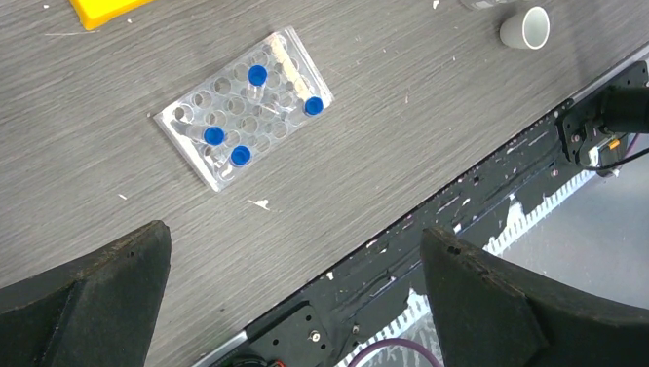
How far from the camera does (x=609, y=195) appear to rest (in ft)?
2.183

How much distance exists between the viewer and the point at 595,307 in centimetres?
7.6

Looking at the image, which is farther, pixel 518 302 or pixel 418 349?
pixel 418 349

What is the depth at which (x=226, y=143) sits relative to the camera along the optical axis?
35.6 centimetres

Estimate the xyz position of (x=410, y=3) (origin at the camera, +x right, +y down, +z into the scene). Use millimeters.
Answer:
(88, -186, 436)

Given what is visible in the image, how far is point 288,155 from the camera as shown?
397 mm

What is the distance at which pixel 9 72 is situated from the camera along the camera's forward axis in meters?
0.281

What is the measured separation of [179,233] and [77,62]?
0.156 m

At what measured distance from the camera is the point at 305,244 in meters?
0.422

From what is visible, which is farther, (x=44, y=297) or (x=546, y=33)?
(x=546, y=33)

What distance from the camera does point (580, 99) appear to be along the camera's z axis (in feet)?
1.939

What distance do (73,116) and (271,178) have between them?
6.72 inches

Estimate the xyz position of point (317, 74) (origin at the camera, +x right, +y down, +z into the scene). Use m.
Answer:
(-0.007, -0.093, 0.359)

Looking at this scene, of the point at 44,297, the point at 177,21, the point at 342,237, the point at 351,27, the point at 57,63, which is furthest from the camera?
the point at 342,237

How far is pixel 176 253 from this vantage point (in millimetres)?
360

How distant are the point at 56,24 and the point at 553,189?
1.981ft

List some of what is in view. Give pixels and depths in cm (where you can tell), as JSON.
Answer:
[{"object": "black rail", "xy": [474, 201], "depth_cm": 52.4}, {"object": "purple cable", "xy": [391, 342]}, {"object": "white cup", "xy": [526, 27], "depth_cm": 47.2}, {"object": "clear grid rack", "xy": [270, 98]}]

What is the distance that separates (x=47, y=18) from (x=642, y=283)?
92.9 cm
